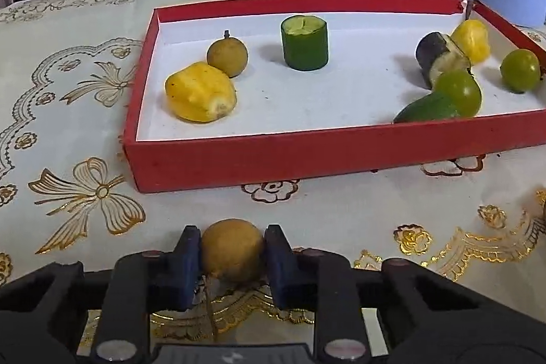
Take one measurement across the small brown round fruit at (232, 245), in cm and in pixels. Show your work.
Physical size ~ 2.4 cm
Opposite edges: (232, 218), (232, 283)
Apparent size = 283 - 218 = 65 px
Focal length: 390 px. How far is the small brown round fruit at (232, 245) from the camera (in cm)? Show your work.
Depth = focal length * physical size / apparent size = 390 * 2.4 / 65 = 14.4 cm
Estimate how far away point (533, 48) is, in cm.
25.4
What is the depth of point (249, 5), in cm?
32.7
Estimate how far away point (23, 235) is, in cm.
18.1
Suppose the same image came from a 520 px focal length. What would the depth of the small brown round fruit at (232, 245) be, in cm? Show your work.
Depth = focal length * physical size / apparent size = 520 * 2.4 / 65 = 19.2 cm
